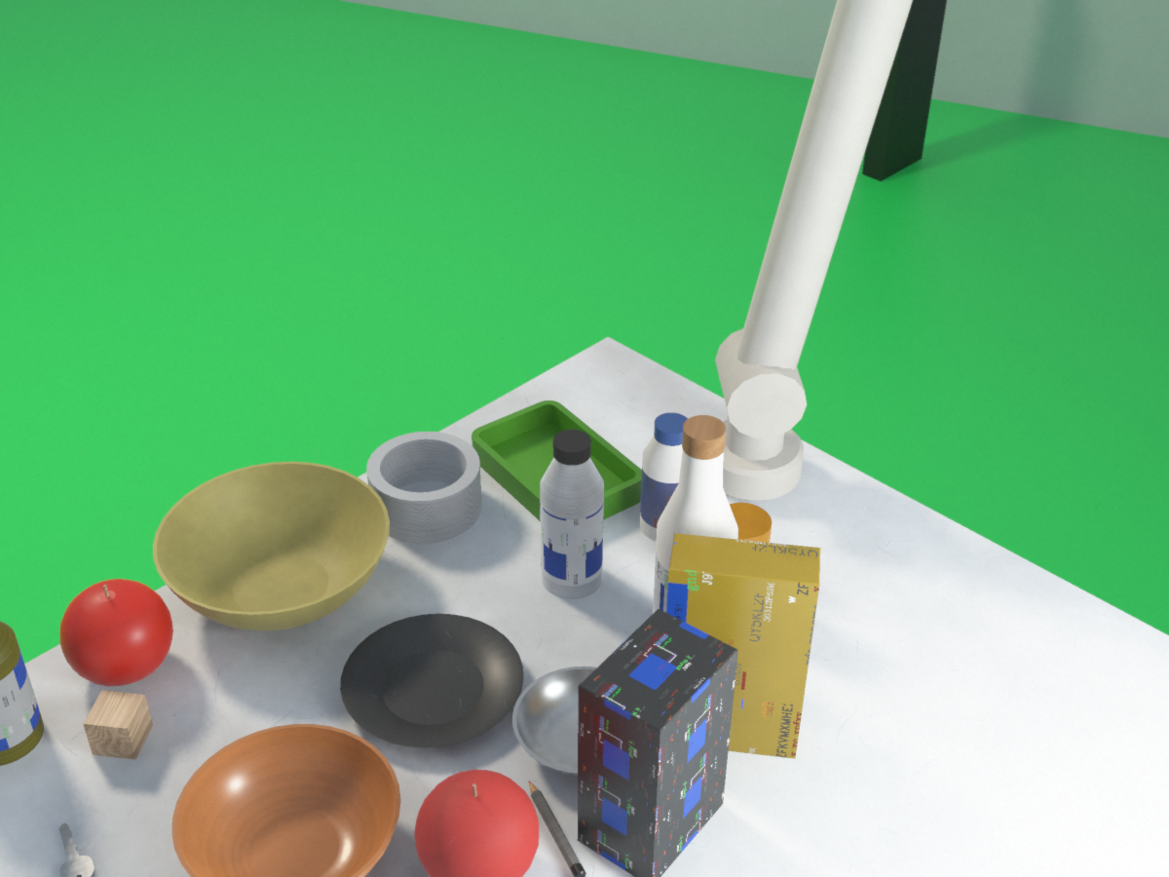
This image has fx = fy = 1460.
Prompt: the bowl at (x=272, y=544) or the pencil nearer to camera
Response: the pencil

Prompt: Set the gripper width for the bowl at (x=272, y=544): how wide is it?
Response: about 7.3 in

